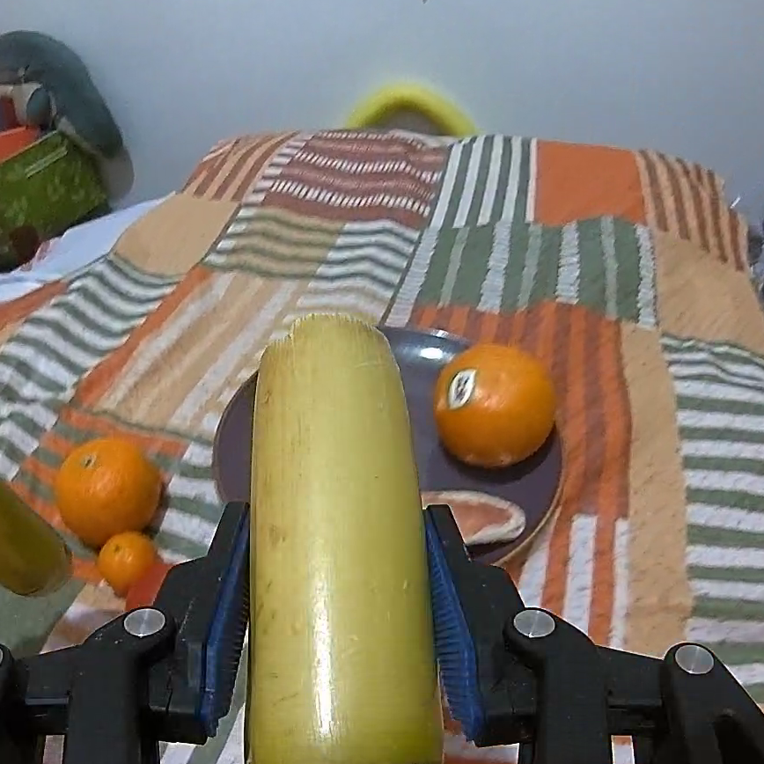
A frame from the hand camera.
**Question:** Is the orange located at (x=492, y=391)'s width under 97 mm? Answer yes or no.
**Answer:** yes

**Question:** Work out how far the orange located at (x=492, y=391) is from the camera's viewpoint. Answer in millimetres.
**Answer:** 269 mm

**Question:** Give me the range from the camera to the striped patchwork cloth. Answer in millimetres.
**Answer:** 240 mm

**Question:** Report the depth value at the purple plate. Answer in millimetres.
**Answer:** 275 mm

